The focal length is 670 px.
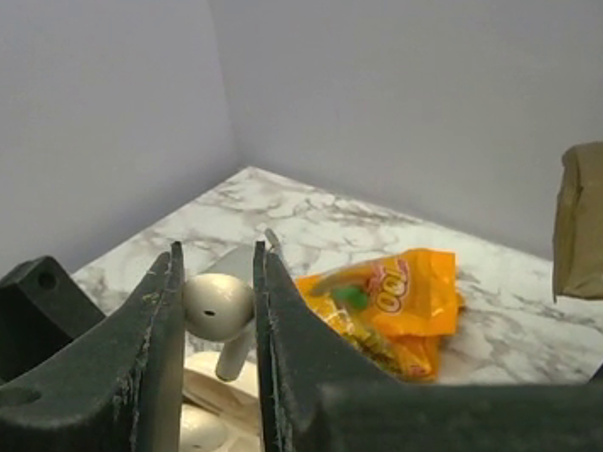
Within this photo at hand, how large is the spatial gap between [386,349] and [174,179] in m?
0.496

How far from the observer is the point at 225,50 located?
39.29 inches

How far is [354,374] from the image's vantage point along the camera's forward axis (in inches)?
3.34

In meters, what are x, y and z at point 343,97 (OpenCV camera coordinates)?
(0.056, -0.173, 0.895)

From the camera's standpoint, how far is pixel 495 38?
28.23 inches

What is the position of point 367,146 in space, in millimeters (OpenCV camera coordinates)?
(89, -108, 911)

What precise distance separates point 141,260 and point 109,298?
0.080 metres

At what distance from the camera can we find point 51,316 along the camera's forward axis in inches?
9.45

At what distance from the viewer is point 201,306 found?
0.492 ft

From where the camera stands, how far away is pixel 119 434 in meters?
0.084

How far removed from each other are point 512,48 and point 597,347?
313mm

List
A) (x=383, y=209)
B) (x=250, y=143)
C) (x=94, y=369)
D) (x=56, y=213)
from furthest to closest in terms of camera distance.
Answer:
(x=250, y=143) → (x=383, y=209) → (x=56, y=213) → (x=94, y=369)

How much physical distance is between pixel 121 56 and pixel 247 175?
279 millimetres

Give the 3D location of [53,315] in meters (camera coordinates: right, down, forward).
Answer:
(-0.091, 0.033, 0.241)

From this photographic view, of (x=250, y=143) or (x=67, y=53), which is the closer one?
(x=67, y=53)

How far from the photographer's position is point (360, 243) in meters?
0.865

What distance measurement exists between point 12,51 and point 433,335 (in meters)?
0.570

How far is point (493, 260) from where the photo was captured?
0.808 m

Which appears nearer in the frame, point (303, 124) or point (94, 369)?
point (94, 369)

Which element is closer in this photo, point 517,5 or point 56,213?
point 517,5

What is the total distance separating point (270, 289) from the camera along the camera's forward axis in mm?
119

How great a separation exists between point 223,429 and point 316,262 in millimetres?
625

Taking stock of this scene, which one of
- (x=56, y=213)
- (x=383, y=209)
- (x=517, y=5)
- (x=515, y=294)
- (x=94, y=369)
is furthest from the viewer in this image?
(x=383, y=209)
